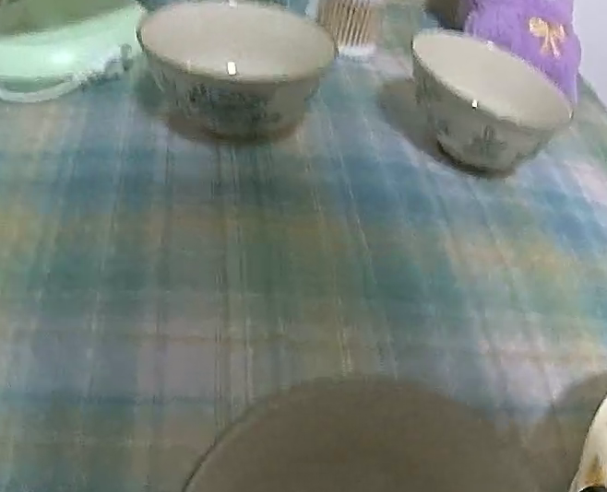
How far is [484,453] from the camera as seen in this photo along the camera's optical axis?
0.559 feet

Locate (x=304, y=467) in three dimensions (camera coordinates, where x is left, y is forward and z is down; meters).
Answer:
(-0.002, 0.163, 0.066)

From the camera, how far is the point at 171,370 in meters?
0.245

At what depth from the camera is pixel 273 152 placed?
0.375 meters

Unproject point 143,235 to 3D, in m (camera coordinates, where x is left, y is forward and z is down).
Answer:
(0.086, 0.301, -0.007)

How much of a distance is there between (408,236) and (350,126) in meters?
0.113

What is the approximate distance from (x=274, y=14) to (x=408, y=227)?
0.176 meters

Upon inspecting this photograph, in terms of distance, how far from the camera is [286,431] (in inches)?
6.44

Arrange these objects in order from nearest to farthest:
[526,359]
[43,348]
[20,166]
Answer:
1. [43,348]
2. [526,359]
3. [20,166]

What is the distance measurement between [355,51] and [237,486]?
437 millimetres

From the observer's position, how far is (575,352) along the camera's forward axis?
309 millimetres

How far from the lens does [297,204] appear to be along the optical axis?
34.1cm

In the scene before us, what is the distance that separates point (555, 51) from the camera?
1.629ft

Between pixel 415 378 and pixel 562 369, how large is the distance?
0.099 metres

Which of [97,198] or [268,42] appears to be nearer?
[97,198]

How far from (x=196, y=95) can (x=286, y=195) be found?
0.080 meters

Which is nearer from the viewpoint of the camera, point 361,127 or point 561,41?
point 361,127

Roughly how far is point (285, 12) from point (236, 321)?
23.5 cm

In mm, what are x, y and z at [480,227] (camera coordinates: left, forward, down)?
(-118, 366, -16)

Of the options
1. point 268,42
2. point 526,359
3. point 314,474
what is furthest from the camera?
point 268,42

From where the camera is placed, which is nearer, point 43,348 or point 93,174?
point 43,348

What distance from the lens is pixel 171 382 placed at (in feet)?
0.790

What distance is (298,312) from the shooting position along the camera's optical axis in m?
0.284
